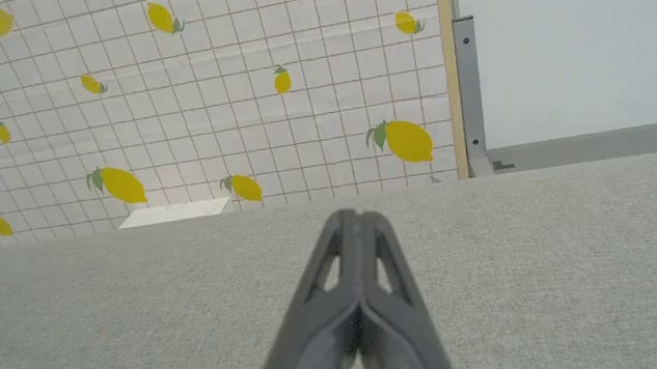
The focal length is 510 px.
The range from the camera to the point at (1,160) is 108.0 centimetres.
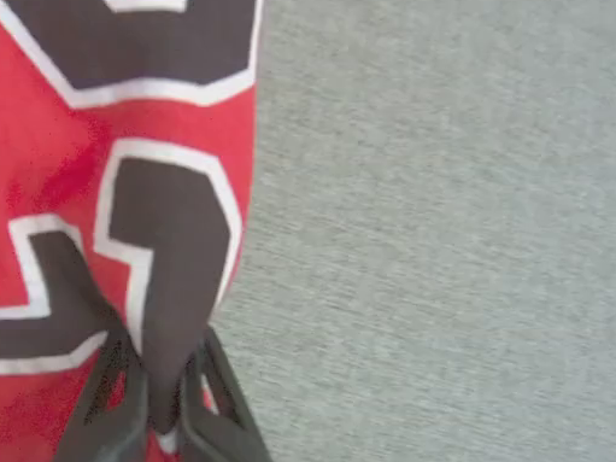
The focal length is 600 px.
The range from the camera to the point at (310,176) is 16.8 centimetres.
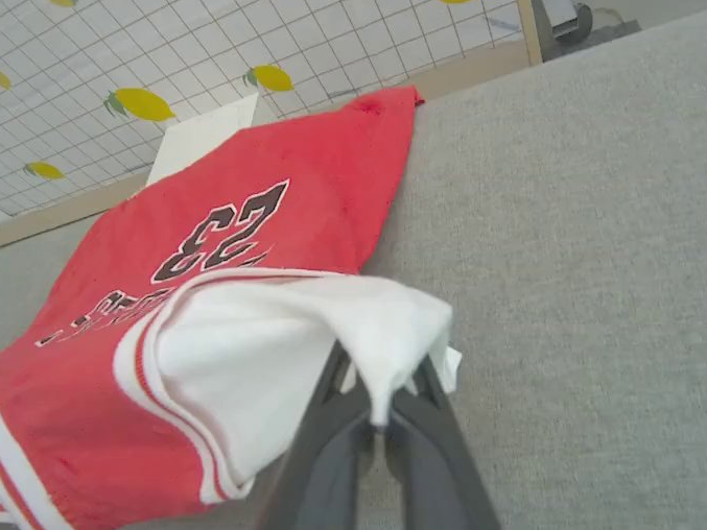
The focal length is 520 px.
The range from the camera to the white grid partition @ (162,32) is 86.1 centimetres.
